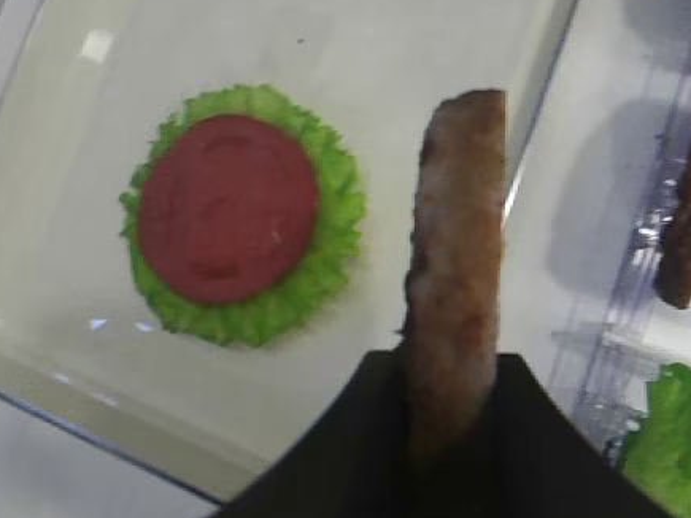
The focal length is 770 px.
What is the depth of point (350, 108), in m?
0.357
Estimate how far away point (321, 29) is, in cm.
36.7
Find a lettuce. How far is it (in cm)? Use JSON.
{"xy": [253, 321], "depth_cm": 32.5}
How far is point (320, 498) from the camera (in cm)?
7.6
